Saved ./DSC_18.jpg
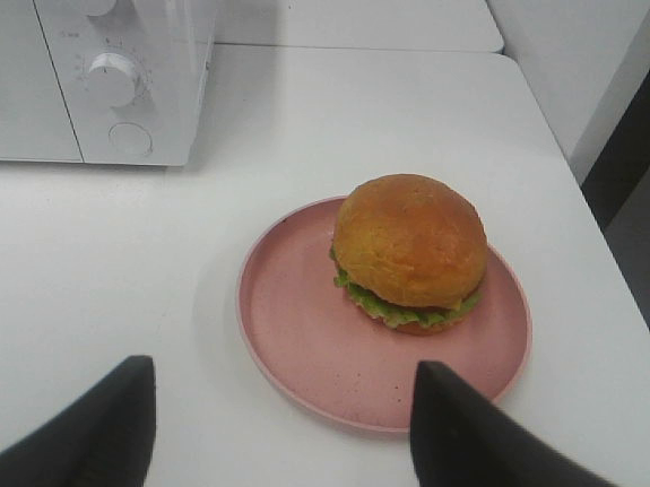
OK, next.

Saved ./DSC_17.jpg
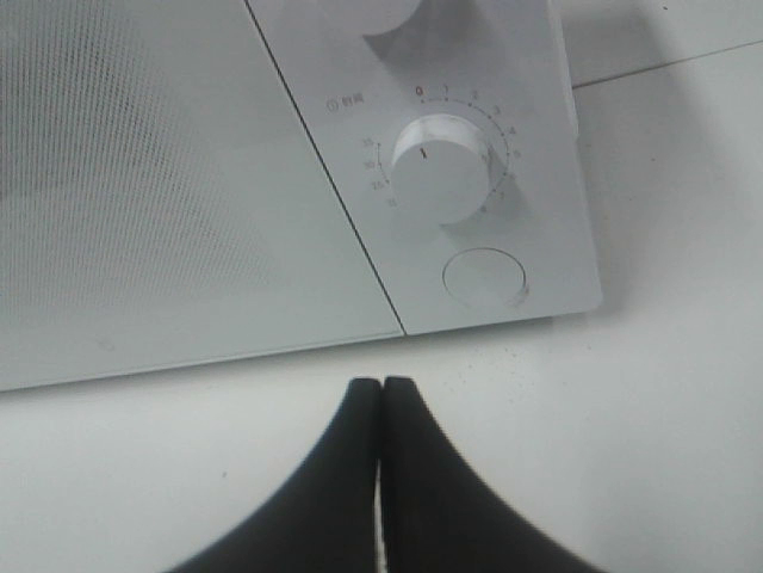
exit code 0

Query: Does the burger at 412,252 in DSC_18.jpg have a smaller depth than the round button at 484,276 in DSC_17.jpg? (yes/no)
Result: No
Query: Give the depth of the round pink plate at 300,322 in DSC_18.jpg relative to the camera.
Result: 405 mm
